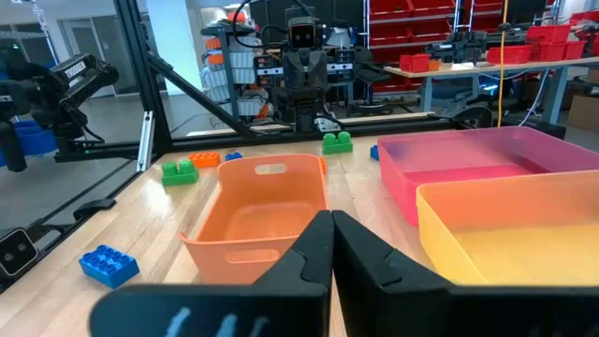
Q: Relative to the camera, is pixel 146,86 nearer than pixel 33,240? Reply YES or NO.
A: NO
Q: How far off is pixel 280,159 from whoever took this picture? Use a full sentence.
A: The estimated depth of pixel 280,159 from the camera is 43.6 cm.
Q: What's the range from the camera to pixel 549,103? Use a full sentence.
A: The camera's distance to pixel 549,103 comes out to 270.3 cm.
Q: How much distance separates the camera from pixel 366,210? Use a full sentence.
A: Pixel 366,210 sits 43.4 cm from the camera.
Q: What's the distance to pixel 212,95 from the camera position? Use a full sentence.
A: Relative to the camera, pixel 212,95 sits at a depth of 275.3 cm.
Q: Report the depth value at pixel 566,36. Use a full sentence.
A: The depth of pixel 566,36 is 222.2 cm.
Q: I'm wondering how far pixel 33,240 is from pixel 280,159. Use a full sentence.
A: The segment joining pixel 280,159 and pixel 33,240 has a length of 33.4 cm.
